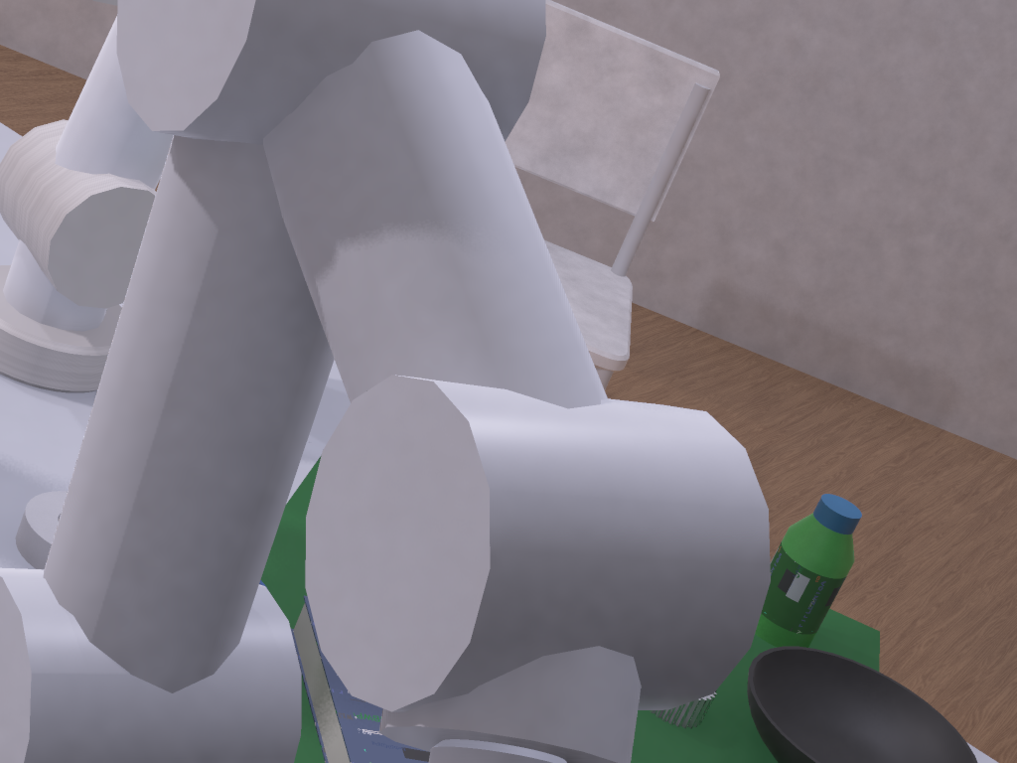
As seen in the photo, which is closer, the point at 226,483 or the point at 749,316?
the point at 226,483

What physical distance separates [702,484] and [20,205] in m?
0.732

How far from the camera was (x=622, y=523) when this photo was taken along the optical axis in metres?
0.656

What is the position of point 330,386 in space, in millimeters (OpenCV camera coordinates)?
(-130, 4, 1488)

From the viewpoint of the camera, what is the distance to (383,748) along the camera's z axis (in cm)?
106.1

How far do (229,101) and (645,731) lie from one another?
2.100ft

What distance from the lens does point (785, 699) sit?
51.30 inches

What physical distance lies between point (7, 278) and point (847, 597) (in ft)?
9.063

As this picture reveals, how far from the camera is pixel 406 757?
1061 millimetres

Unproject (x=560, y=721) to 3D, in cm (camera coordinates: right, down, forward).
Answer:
(1.6, 10.8, 64.6)

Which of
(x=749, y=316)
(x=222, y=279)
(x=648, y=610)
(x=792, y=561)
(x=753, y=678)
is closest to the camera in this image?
(x=648, y=610)

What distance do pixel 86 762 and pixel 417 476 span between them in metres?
0.215

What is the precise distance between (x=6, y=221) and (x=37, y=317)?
0.234ft

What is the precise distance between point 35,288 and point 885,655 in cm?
266.1

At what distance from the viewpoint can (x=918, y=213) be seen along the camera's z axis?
15.621ft

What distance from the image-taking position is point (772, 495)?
417.4 centimetres

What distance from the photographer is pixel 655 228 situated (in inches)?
189.77

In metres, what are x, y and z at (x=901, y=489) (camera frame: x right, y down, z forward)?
(0.863, 0.237, 4.491)

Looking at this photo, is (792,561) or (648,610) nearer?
(648,610)

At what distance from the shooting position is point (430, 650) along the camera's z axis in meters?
0.643

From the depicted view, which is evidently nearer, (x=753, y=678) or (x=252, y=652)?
(x=252, y=652)

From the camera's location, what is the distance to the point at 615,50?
340.2 cm

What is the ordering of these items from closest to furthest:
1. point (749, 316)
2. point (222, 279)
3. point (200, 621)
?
1. point (222, 279)
2. point (200, 621)
3. point (749, 316)
